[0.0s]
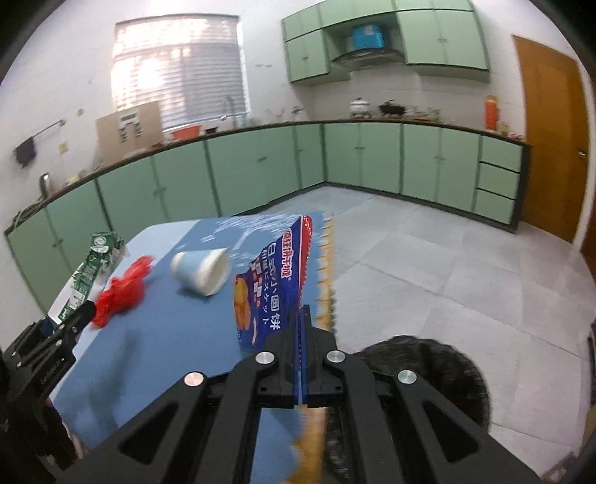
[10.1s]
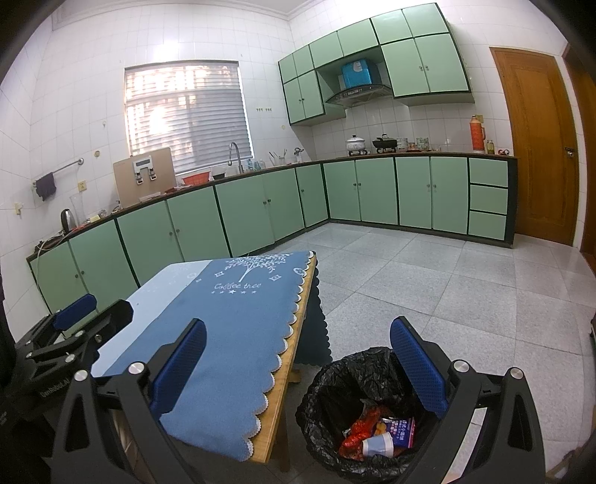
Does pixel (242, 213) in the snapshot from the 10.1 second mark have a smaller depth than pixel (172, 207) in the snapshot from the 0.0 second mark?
No.

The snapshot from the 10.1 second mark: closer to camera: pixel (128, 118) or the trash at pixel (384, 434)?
The trash at pixel (384, 434).

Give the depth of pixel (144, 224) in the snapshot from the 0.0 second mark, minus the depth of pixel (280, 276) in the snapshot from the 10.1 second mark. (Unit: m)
0.8m.

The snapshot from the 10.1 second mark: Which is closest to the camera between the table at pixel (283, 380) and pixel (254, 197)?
The table at pixel (283, 380).

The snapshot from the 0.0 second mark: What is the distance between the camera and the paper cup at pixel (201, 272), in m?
0.3m.

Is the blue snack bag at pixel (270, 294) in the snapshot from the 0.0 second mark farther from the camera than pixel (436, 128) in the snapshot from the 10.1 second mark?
No.

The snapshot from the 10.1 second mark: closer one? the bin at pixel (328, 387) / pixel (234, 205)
The bin at pixel (328, 387).

